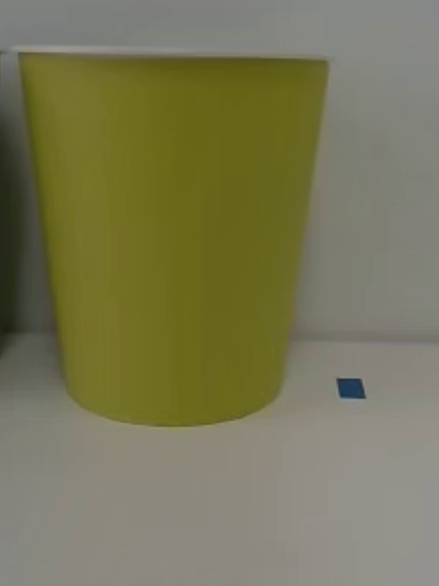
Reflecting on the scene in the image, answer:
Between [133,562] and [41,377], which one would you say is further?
[41,377]

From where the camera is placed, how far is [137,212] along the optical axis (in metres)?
0.46

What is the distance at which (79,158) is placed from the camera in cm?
45.7

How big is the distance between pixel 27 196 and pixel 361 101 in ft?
0.90

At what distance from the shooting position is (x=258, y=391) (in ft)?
1.75

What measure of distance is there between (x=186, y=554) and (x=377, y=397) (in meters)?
0.23

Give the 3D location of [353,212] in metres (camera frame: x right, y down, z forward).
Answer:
(0.110, -0.065, 0.653)

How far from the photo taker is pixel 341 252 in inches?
26.17

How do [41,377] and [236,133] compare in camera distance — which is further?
[41,377]

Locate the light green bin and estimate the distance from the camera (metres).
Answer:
(174,238), 0.463 metres

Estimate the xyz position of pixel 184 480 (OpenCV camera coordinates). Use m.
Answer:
(-0.020, 0.107, 0.444)

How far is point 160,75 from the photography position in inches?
16.69

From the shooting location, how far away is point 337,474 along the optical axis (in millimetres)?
454

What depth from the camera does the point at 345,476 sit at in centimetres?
45.4

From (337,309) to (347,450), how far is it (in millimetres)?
214

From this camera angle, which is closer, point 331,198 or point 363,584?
point 363,584

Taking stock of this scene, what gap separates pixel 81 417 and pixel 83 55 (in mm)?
229

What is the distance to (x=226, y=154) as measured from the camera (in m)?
0.45
